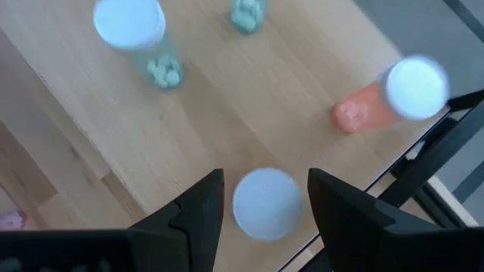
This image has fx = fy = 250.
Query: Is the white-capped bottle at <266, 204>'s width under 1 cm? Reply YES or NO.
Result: NO
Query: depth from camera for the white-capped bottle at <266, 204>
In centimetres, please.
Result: About 9.0 cm from the camera.
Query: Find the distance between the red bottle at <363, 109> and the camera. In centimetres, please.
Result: Roughly 13.4 cm from the viewpoint.
